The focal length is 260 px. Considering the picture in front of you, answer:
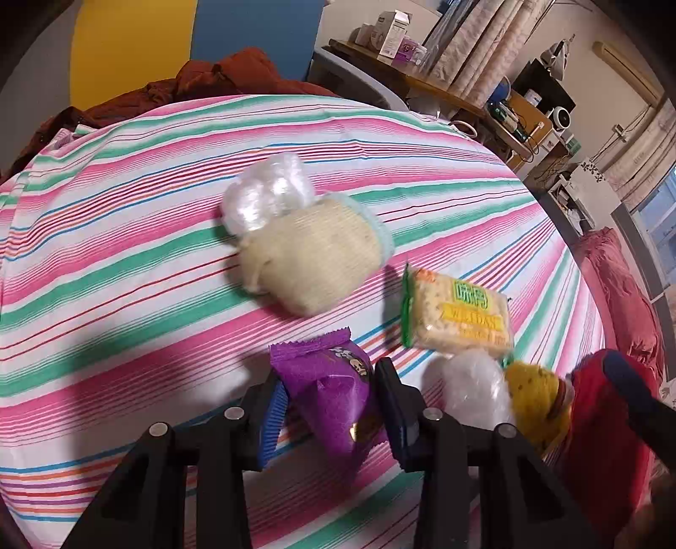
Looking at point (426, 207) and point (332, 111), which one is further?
point (332, 111)

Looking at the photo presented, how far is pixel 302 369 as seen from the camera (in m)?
0.098

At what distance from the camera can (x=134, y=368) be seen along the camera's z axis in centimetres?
9.8

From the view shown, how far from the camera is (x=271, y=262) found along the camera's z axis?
11.9cm

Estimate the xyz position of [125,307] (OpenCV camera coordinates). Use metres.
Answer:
(-0.111, 0.006, 0.109)

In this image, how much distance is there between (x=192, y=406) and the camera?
101 mm

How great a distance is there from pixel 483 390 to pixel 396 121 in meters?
0.345

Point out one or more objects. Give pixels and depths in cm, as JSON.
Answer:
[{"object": "green-edged cracker packet", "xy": [459, 315], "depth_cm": 15.1}, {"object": "purple foil snack packet", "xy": [334, 393], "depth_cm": 9.2}, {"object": "cream knitted sock", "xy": [313, 258], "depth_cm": 11.9}]

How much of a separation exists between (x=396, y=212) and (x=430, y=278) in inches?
3.07

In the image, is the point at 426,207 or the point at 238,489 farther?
the point at 426,207

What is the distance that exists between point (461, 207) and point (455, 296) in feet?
0.490

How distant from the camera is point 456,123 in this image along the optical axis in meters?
0.691

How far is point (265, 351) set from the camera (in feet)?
0.411

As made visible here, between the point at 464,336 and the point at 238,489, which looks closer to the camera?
the point at 238,489

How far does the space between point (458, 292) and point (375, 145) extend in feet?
0.629

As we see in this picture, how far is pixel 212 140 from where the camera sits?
18.3cm

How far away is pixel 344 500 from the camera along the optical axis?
0.098 m

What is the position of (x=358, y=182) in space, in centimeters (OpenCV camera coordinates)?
(2.4, -9.8, 21.0)
